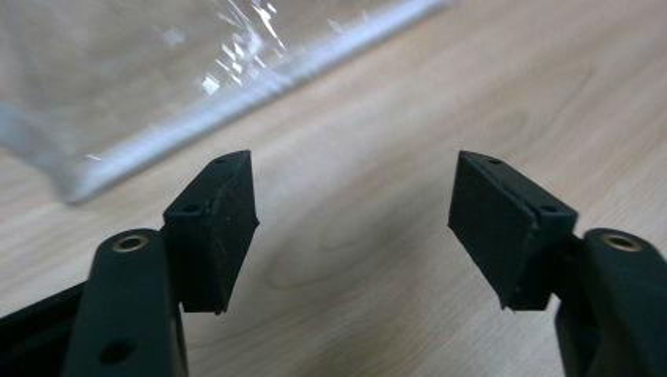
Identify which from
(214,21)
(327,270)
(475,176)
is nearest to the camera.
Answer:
(475,176)

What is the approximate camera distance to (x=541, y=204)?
73 millimetres

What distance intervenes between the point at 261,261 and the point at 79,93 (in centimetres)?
11.1

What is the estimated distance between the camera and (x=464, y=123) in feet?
0.474

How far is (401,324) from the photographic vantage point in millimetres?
107

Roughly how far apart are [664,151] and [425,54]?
10.8cm

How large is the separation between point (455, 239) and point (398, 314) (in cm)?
3.4

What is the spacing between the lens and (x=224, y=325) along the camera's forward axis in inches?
4.14

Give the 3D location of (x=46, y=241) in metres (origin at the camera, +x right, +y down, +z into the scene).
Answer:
(-0.098, 0.018, 0.115)

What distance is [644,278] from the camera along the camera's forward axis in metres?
0.059

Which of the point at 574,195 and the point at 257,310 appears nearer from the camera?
the point at 257,310

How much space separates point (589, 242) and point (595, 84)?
129 mm

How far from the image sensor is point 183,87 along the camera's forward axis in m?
0.149

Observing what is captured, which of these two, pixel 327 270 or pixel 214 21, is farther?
pixel 214 21

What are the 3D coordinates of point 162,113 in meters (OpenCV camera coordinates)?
(-0.071, -0.031, 0.142)

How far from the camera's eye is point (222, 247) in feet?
0.257

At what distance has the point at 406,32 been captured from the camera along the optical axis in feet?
0.556
